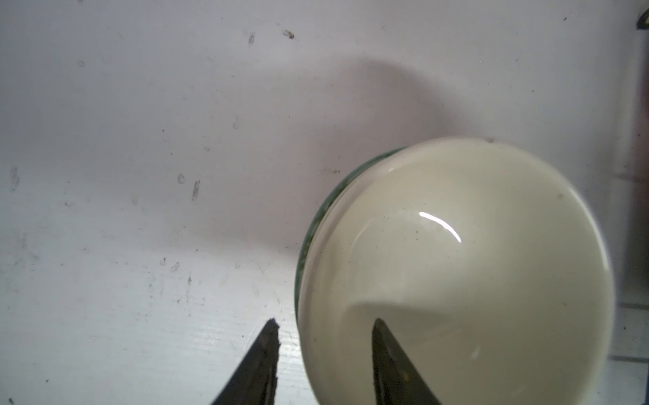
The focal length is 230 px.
Query: Who's farther from the camera here, pixel 160,313 or pixel 486,67?
Result: Pixel 486,67
Query: Determine whether pixel 535,105 is positioned farther from the camera than pixel 74,42.
Result: Yes
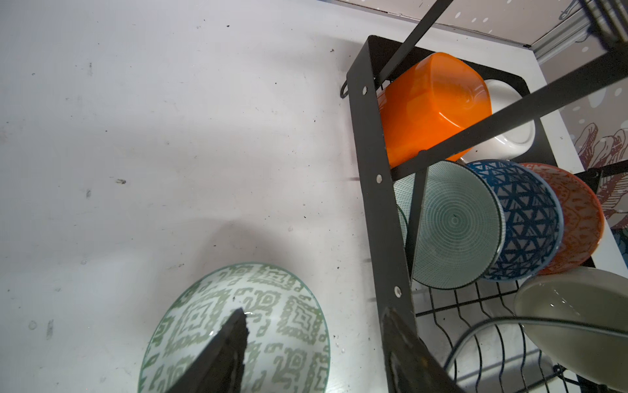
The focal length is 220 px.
Query: Determine whether pixel 488,32 is positioned farther from the camera than pixel 305,140.
Result: Yes
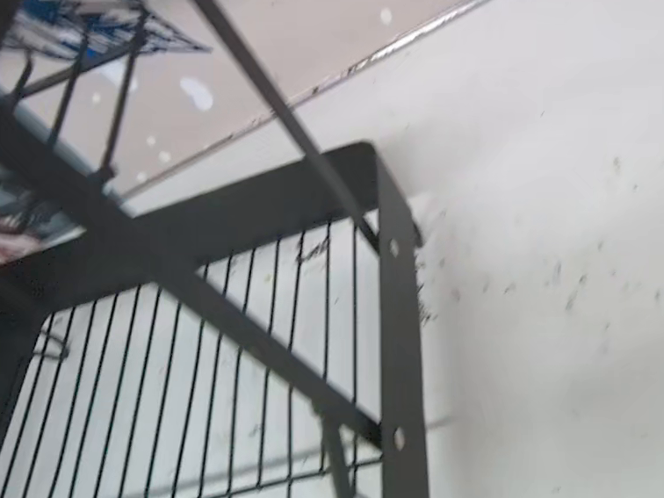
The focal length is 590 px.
Query: Determine whether pixel 573,174 is positioned farther from the camera than pixel 552,467.
Result: Yes
